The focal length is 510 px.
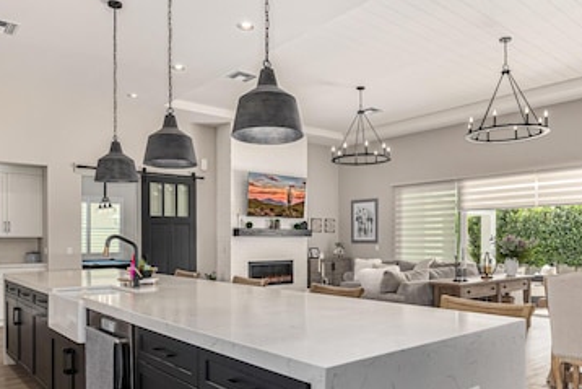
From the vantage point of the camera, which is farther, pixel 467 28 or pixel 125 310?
pixel 467 28

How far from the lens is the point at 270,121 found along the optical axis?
245 centimetres

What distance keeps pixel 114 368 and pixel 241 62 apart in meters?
4.32

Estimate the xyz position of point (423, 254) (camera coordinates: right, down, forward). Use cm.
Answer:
(250, 116, 947)

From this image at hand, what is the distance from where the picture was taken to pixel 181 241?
28.3 ft

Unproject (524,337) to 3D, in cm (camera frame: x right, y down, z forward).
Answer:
(92, 57, 195)

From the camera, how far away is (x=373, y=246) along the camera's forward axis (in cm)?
1040

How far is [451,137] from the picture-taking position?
29.7 feet

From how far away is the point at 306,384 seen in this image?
4.32 feet

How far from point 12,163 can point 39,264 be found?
145 centimetres

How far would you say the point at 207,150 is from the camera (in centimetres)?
905

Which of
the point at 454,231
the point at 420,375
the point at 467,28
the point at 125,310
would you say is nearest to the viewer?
the point at 420,375

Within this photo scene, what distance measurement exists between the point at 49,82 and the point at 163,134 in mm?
4104

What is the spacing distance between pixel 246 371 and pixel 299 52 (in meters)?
4.96

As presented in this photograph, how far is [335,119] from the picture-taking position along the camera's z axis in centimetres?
926

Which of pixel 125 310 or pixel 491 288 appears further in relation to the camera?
pixel 491 288

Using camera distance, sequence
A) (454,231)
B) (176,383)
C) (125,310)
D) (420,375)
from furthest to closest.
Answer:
1. (454,231)
2. (125,310)
3. (176,383)
4. (420,375)

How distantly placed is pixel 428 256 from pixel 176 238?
4606 mm

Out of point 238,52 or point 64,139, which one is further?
point 64,139

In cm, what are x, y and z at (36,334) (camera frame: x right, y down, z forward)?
(-191, 106, 373)

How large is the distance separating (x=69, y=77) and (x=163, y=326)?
5.35m

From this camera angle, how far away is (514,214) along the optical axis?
434 inches

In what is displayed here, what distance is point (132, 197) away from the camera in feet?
32.0
